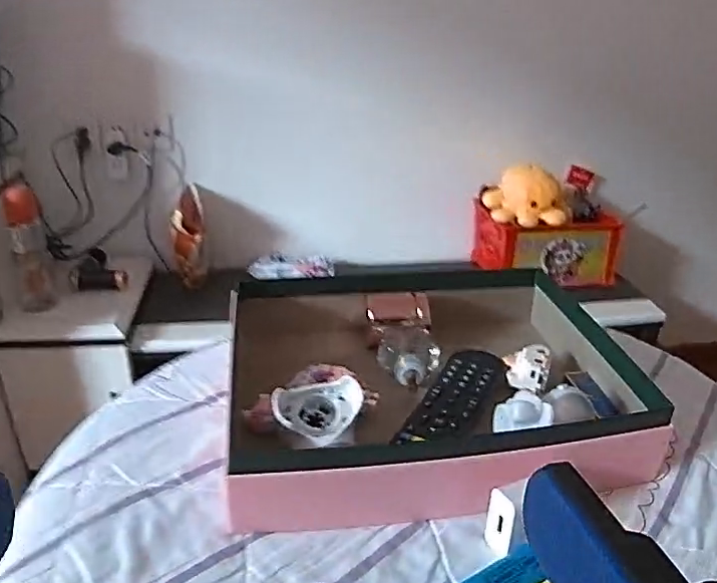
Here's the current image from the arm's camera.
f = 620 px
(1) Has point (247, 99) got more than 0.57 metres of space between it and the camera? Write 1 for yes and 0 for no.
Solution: 1
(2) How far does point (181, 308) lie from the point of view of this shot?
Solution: 1.26 metres
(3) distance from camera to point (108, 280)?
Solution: 1.24 metres
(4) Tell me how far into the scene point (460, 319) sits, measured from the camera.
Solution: 0.56 metres
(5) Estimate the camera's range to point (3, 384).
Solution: 1.10 metres
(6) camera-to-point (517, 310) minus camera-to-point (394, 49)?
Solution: -0.78 metres
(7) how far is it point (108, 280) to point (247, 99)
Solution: 0.51 metres
